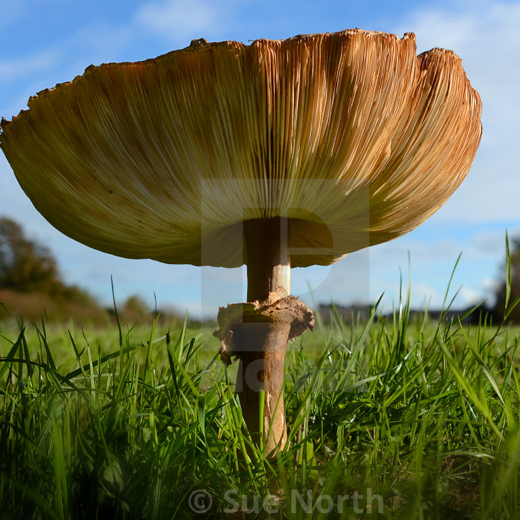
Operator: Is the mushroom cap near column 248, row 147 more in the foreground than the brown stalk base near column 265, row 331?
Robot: Yes.
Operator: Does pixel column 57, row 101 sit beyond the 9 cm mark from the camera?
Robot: Yes.
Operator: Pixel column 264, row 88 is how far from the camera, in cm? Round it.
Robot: 18 cm.
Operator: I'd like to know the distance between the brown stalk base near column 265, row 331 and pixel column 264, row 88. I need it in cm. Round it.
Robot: 9 cm.
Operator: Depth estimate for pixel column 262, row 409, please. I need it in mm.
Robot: 226 mm.
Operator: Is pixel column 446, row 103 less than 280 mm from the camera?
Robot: Yes.
